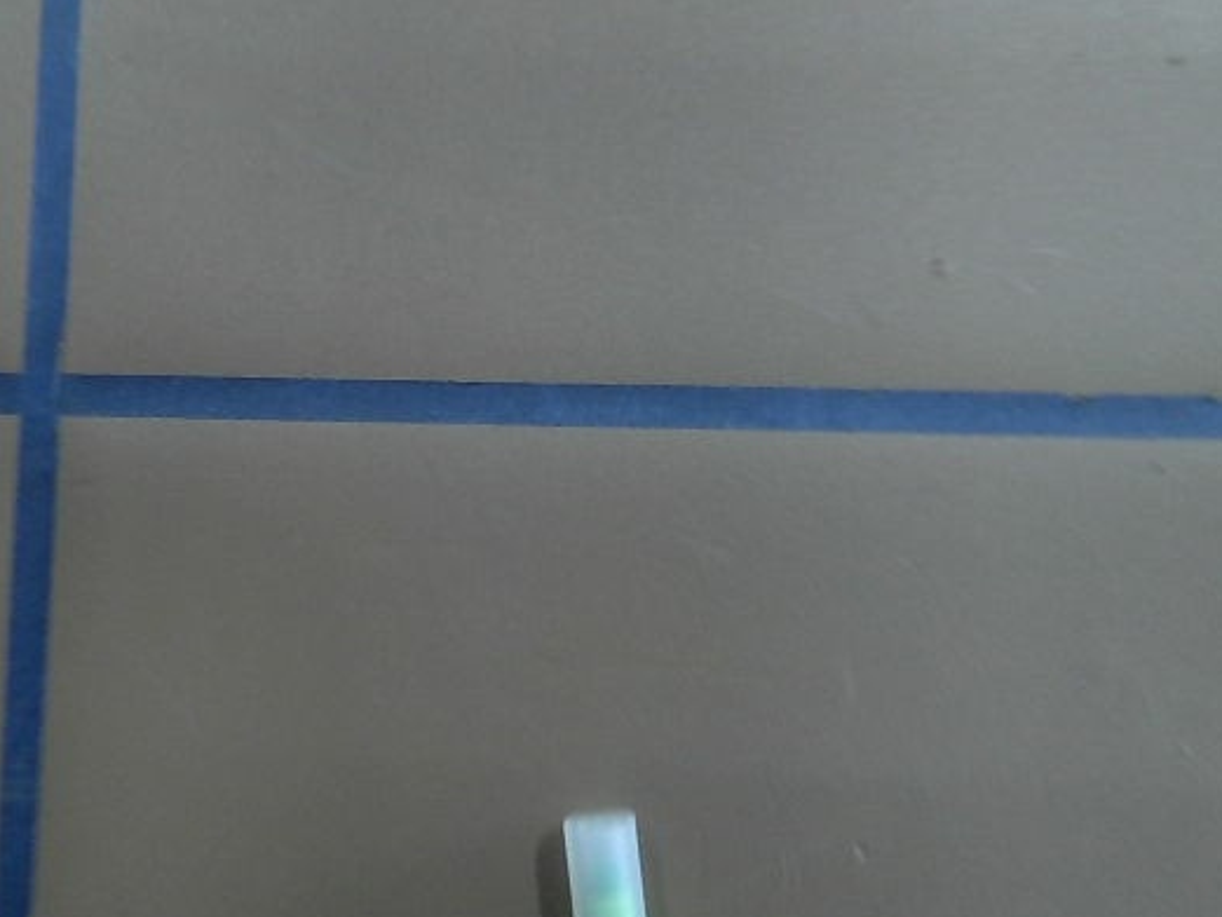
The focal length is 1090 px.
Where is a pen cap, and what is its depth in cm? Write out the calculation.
Position in the image: (596, 840)
Opposite edges: (572, 911), (644, 903)
Span in the image = sqrt((644 - 572)**2 + (911 - 903)**2) = 72 px
Physical span ~ 1.6 cm
Distance = focal length * physical span / span in the image = 1090 * 1.6 / 72 = 24.2 cm
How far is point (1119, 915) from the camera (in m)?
0.24
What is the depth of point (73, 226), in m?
0.26
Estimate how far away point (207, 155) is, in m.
0.26
